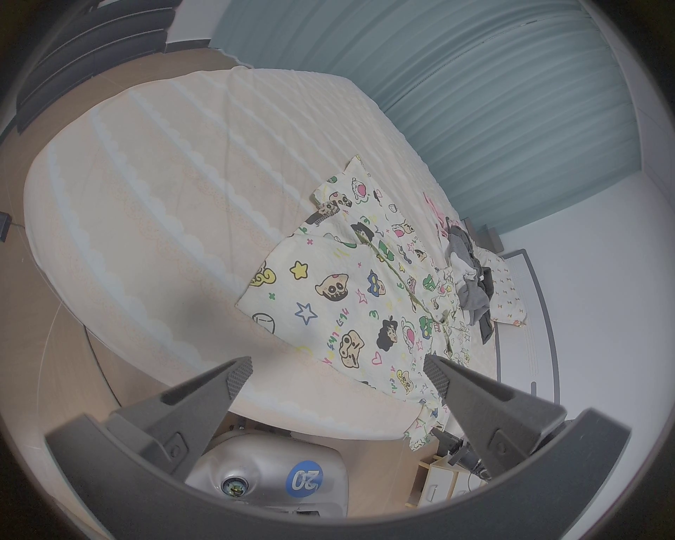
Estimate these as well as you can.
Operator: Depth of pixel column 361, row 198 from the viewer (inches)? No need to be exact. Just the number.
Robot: 14
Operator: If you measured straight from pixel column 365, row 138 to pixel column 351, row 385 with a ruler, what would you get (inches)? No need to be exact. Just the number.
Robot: 26
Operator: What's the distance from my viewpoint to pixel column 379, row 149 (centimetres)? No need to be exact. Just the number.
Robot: 55
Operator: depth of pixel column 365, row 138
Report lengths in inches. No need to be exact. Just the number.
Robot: 20
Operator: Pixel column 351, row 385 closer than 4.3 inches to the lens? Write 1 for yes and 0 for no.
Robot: 0
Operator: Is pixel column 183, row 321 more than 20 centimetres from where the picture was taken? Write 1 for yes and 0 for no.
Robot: 0
